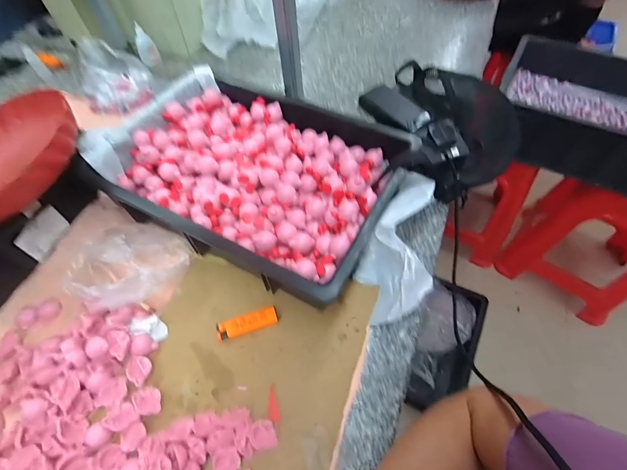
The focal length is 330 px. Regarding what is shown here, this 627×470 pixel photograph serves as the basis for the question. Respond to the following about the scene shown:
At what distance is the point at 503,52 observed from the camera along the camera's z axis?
140.2 centimetres

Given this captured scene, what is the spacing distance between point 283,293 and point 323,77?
0.554m

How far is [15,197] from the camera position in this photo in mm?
418

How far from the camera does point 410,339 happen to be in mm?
439

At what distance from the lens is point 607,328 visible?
1.158 meters

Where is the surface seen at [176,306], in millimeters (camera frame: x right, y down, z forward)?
(-190, 99, 461)

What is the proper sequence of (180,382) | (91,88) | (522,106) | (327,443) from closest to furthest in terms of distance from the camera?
(327,443) → (180,382) → (91,88) → (522,106)

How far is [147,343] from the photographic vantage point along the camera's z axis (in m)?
0.432

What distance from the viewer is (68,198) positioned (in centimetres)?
53.7

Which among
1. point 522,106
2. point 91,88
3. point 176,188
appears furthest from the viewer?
point 522,106

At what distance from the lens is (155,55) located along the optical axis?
83.1 cm

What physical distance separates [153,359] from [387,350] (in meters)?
0.304

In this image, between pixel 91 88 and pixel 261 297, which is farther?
pixel 91 88

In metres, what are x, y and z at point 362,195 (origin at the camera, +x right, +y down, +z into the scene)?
(0.074, -0.060, 0.500)

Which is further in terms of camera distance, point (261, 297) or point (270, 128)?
point (270, 128)

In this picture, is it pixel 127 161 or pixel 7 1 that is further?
pixel 7 1

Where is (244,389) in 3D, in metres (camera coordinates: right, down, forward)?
(-0.085, 0.192, 0.410)

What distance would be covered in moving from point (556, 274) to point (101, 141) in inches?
55.56

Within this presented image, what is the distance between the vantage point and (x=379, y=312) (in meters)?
0.456

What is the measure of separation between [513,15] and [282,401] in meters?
1.576

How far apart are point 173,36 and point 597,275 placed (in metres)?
1.850

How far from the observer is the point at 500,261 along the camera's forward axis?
1330mm

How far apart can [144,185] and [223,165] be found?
0.432 feet
